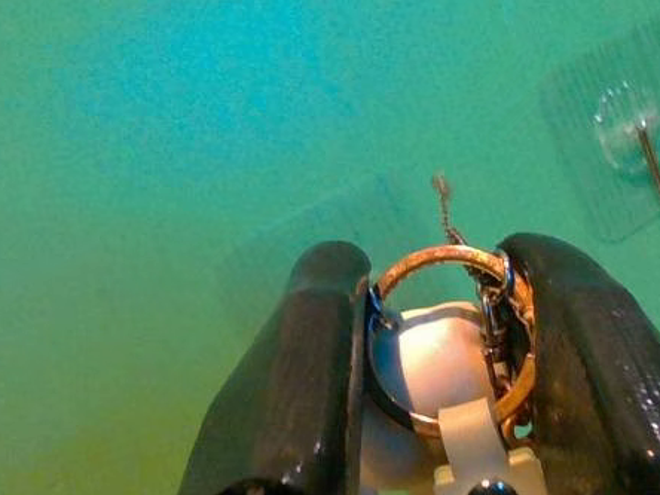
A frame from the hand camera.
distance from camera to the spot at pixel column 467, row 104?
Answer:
Roughly 18.0 centimeters.
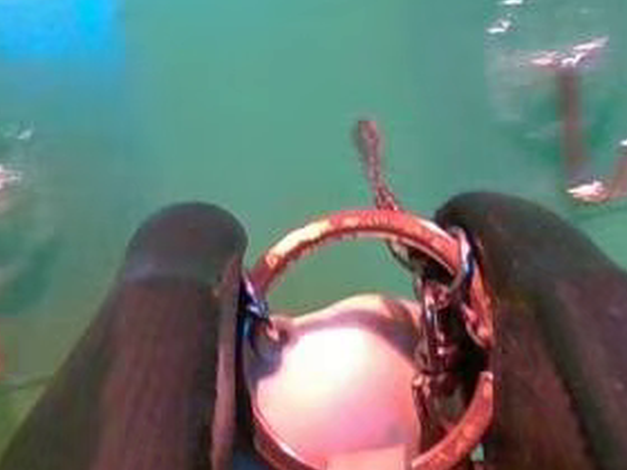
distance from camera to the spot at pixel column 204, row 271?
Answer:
Roughly 8.0 centimeters.
